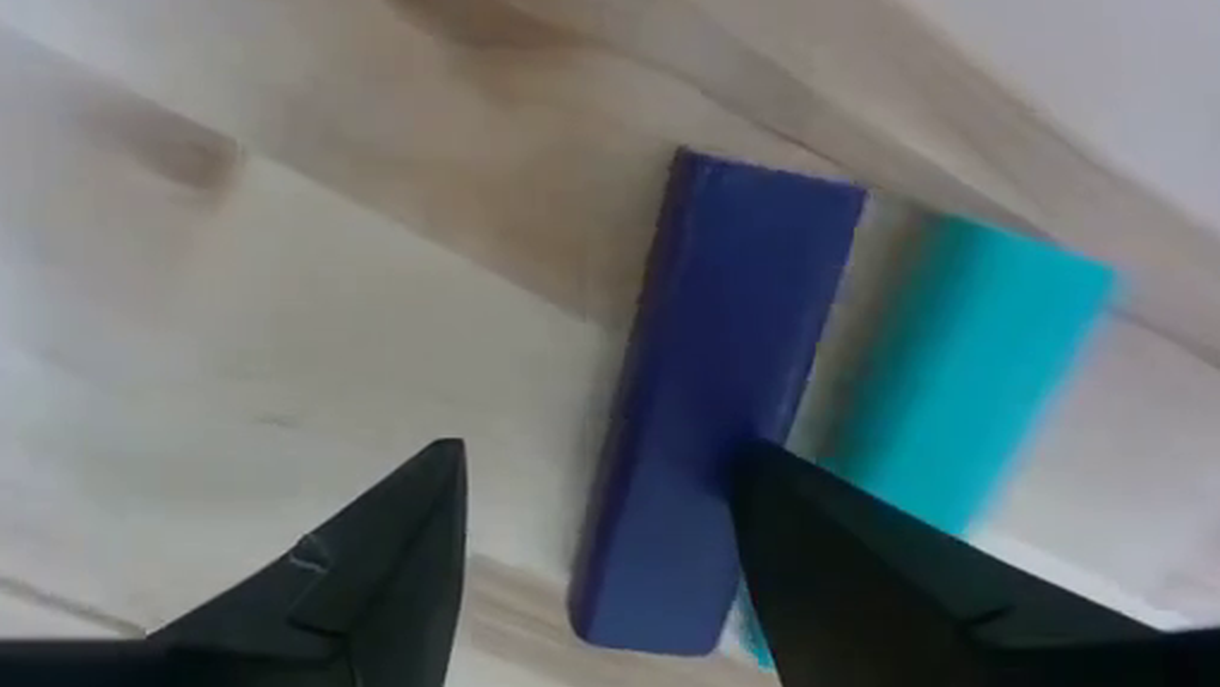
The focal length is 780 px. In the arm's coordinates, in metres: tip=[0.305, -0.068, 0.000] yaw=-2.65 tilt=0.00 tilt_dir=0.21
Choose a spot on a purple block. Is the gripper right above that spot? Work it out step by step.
Purple block: at (714, 400)
Where the gripper would land: (617, 458)
Error right in the image ≈ 0.014 m
Error up in the image ≈ 0.009 m
Image right, in the arm's axes = (cos(yaw), sin(yaw)) = (cos(-2.65), sin(-2.65)) = (-0.882, -0.472)
Image up, in the arm's axes = (-sin(yaw), cos(yaw)) = (0.472, -0.882)
Move = error right × image right + error up × image up = 0.014 × (-0.882, -0.472) + 0.009 × (0.472, -0.882) = (-0.008, -0.015) m
Target = tip + move = (0.305, -0.068) + (-0.008, -0.015) = (0.297, -0.083) m
Distance to move = √((-0.008)² + (-0.015)²) = 0.017 m
Lined up (within 0.02 m)? 0.017 < 0.02, so yes
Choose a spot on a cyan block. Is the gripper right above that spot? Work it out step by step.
Cyan block: at (958, 377)
Where the gripper would land: (617, 458)
Error right in the image ≈ 0.047 m
Error up in the image ≈ 0.014 m
Image right, in the arm's axes = (cos(yaw), sin(yaw)) = (cos(-2.65), sin(-2.65)) = (-0.882, -0.472)
Image up, in the arm's axes = (-sin(yaw), cos(yaw)) = (0.472, -0.882)
Move = error right × image right + error up × image up = 0.047 × (-0.882, -0.472) + 0.014 × (0.472, -0.882) = (-0.035, -0.035) m
Target = tip + move = (0.305, -0.068) + (-0.035, -0.035) = (0.270, -0.103) m
Distance to move = √((-0.035)² + (-0.035)²) = 0.049 m
Lined up (within 0.02 m)? 0.049 ≥ 0.02, so no
